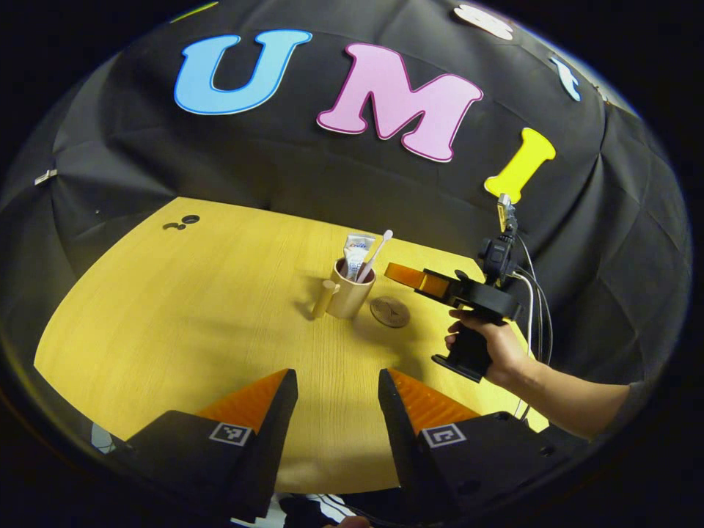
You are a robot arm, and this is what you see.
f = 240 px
Along the optical axis, the point at (214, 206) is offset behind the point at (168, 149) by 19 centimeters.
How much farther the point at (400, 332) is than the bare yellow wooden desktop at (194, 323) from the camera: 12 centimeters.
From the lens, the point at (308, 334) is about 37 centimeters away.
Between the point at (466, 232) and the point at (320, 430), the one that comes first in depth is the point at (320, 430).
The direct distance between the bare yellow wooden desktop at (194, 323) and the point at (214, 206) works out to 49 centimeters.
The camera is separated from the point at (319, 121) by 45 centimeters.
The point at (400, 332) and the point at (319, 121) sit about 56 centimeters from each other.
